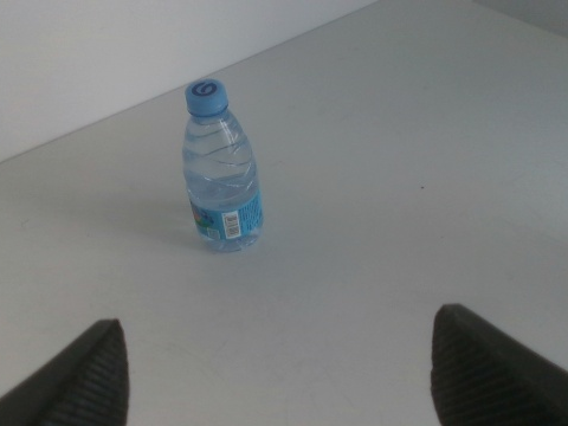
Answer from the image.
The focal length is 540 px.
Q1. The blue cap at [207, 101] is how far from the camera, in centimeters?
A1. The camera is 40.8 centimeters from the blue cap at [207, 101].

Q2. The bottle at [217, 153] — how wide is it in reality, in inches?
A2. Approximately 2.4 inches.

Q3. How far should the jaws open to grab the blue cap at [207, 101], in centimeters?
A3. I'd estimate 3.1 centimeters.

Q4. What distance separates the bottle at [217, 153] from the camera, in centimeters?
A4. It's roughly 43.4 centimeters from the lens.

